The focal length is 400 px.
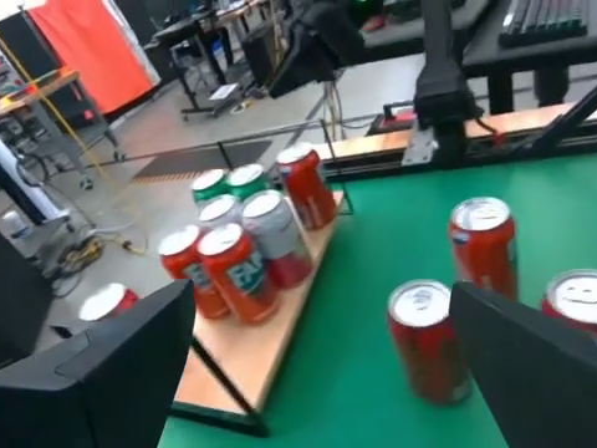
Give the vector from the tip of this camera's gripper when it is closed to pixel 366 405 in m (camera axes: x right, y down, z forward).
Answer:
(0.065, 0.172, 0.317)

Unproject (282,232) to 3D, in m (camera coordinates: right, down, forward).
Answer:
(-0.019, 0.010, 0.494)

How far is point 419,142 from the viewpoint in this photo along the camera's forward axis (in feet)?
2.55

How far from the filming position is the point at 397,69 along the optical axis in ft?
11.47

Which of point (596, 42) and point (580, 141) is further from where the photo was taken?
point (596, 42)

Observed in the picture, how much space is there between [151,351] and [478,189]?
2.149 feet

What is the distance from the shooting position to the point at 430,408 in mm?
402

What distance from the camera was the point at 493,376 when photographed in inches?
3.51

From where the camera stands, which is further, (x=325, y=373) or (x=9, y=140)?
(x=9, y=140)

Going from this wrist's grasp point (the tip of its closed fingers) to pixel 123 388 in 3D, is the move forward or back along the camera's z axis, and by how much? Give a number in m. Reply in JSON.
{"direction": "back", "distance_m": 0.042}

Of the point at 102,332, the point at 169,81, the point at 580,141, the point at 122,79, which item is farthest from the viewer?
the point at 169,81

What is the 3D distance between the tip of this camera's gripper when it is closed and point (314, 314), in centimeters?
45.9

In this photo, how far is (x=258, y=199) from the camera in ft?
1.67

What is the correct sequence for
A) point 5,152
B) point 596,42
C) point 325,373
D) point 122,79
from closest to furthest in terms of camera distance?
point 325,373
point 596,42
point 5,152
point 122,79

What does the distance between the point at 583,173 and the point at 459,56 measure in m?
0.43

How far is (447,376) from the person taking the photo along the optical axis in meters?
0.37

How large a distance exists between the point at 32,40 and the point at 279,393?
528.7cm

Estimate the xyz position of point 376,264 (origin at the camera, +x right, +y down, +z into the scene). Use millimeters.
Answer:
(113, 59, 592)

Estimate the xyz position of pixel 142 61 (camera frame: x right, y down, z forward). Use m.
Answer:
(-2.112, -2.194, 5.373)

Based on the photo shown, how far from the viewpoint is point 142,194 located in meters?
3.35

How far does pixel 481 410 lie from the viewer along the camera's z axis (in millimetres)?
385

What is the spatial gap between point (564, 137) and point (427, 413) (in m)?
0.50

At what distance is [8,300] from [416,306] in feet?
8.21

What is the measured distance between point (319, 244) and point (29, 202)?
3.33 meters

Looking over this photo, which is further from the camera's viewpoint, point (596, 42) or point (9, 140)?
point (9, 140)

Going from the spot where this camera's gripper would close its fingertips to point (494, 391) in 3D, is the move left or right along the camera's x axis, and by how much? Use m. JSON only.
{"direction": "right", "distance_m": 0.036}

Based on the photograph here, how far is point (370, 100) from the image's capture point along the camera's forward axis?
3167 mm
